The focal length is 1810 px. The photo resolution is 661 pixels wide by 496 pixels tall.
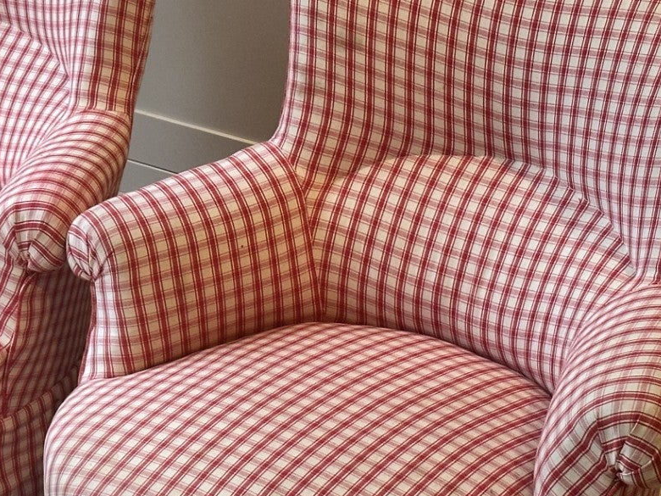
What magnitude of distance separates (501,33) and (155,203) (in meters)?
0.42

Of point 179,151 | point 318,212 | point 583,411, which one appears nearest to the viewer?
point 583,411

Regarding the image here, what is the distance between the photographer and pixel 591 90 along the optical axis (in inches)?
75.7

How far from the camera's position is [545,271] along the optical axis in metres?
1.96

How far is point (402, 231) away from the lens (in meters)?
2.04

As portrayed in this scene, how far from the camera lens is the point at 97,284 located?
1935mm

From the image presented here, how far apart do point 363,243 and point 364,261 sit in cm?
2

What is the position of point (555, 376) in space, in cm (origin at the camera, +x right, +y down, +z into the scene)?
(24, 14, 194)

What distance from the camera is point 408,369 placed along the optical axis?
6.40 feet

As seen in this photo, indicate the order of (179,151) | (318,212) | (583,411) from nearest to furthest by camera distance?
1. (583,411)
2. (318,212)
3. (179,151)

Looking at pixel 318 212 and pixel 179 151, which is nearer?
pixel 318 212

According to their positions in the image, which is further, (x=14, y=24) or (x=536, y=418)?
(x=14, y=24)

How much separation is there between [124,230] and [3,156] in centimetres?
51

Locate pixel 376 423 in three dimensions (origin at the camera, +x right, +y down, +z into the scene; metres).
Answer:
(0.05, 0.18, 1.83)

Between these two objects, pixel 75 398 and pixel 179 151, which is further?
pixel 179 151

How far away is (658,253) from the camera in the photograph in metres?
1.88

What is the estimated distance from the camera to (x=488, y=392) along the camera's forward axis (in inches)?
75.5

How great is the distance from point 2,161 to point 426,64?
0.65 m

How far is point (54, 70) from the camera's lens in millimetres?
2335

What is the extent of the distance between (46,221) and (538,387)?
1.89 ft

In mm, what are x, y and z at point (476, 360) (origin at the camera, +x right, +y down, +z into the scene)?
(159, 123, 1999)

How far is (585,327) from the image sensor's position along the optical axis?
189cm

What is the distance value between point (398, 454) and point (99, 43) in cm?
75
